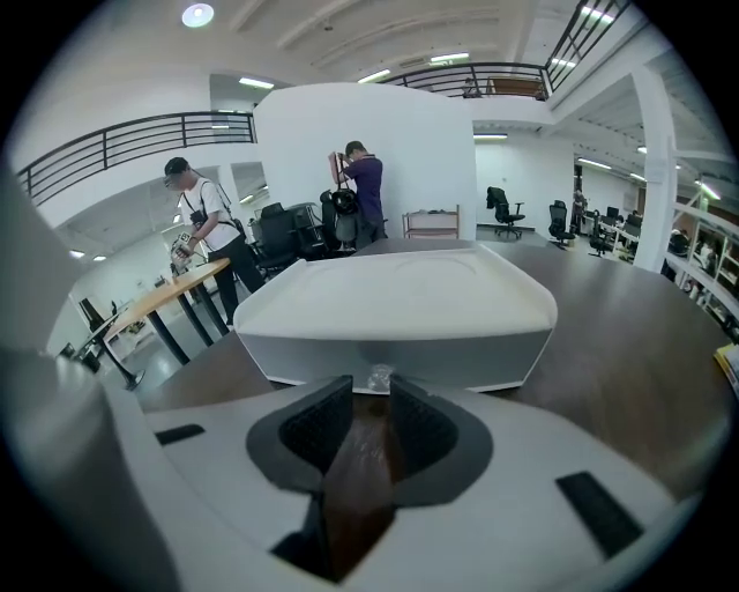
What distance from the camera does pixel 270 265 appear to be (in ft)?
7.336

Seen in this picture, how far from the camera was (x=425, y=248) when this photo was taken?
1.630 feet

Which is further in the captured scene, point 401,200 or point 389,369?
point 401,200

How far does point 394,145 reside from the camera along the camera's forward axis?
6.244ft

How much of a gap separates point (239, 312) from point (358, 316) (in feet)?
0.347

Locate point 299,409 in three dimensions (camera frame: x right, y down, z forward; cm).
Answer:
(-3.0, 5.0, 6.4)

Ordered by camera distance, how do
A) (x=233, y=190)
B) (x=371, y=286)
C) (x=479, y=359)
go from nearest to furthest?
(x=479, y=359) → (x=371, y=286) → (x=233, y=190)

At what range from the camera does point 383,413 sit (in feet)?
0.403

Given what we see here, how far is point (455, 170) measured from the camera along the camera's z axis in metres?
1.814

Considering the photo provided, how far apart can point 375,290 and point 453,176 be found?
2504 millimetres

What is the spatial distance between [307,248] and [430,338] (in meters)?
2.604

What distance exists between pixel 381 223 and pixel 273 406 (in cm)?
201.6

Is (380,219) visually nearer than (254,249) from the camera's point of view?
Yes

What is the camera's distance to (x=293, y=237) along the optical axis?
7.753ft

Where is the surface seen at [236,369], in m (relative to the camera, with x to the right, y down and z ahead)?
(-0.170, 0.097, 0.179)

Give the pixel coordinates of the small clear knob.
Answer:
(379, 376)

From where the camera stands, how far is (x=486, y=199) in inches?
138.64

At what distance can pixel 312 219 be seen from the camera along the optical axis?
2.593m
